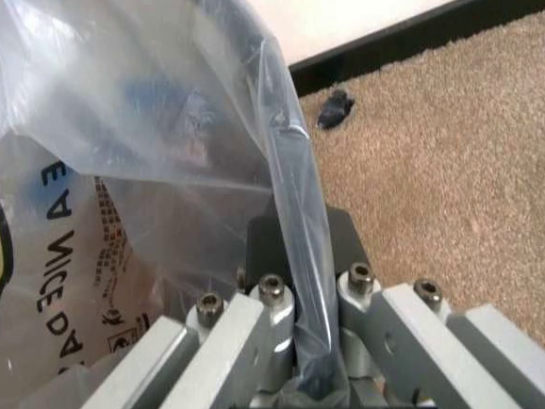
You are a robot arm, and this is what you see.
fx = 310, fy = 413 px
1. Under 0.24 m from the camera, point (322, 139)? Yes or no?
No.
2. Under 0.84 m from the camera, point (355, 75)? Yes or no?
Yes.
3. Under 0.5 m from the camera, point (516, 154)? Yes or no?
Yes.
